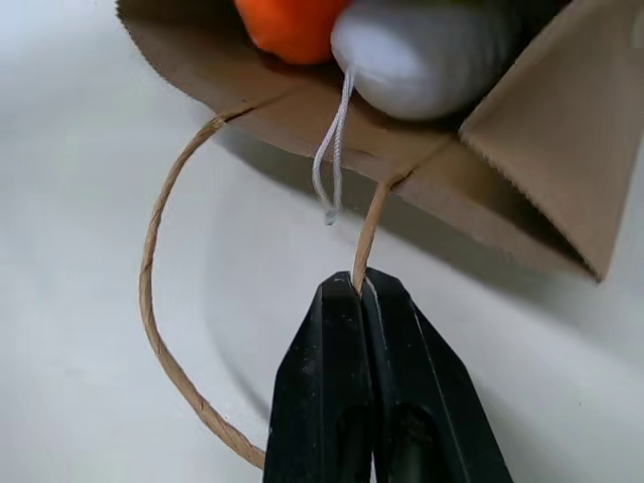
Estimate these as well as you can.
Input: closer to camera: the toys near [428, 45] or the point at [255, 56]? Answer in a sentence.
Output: The toys near [428, 45] are closer.
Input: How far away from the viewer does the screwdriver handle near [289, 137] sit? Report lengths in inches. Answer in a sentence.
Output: This photo doesn't show any screwdriver handle.
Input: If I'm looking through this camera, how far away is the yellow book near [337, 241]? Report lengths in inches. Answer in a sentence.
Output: I don't see a yellow book.
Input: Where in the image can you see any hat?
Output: This photo doesn't show any hat.
